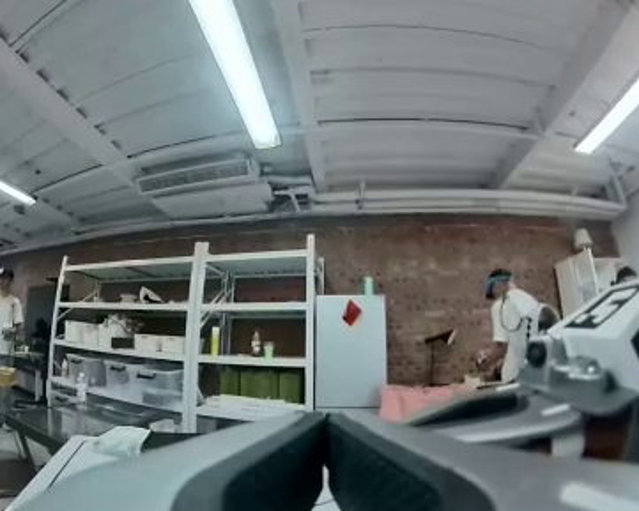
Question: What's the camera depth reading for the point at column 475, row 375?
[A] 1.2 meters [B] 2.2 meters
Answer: B

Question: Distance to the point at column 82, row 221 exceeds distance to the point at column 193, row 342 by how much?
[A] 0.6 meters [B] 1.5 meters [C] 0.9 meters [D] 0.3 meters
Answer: B

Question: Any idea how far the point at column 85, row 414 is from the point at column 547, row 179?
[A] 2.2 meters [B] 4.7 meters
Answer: B

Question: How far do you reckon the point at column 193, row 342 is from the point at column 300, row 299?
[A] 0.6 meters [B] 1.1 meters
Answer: B

